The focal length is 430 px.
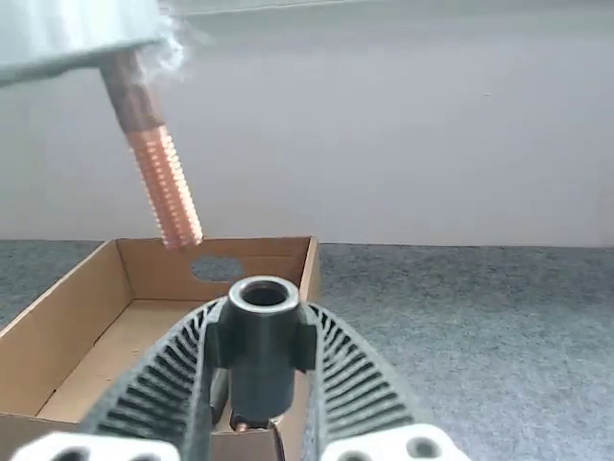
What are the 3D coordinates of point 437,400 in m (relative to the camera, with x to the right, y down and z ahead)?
(0.088, 0.113, 0.280)

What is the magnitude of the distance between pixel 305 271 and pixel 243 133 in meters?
0.199

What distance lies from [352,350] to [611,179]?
0.405 metres

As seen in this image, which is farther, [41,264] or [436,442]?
[41,264]

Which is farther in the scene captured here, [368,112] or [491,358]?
[368,112]

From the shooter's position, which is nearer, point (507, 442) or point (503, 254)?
point (507, 442)

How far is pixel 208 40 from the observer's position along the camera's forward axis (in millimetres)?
410

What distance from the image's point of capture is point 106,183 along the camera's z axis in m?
0.505

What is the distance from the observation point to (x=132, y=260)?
15.65 inches

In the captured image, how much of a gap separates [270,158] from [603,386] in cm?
33.5

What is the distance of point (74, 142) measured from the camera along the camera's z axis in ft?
1.601

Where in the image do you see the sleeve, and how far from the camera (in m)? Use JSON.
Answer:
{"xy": [261, 359], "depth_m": 0.111}

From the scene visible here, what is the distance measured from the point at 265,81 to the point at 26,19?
1.229 feet

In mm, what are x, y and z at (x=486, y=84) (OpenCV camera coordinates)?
(164, -122, 385)

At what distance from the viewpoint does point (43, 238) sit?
1.845 feet

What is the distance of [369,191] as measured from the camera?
1.479ft

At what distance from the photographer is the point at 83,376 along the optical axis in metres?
0.324

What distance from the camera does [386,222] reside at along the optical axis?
0.463 metres
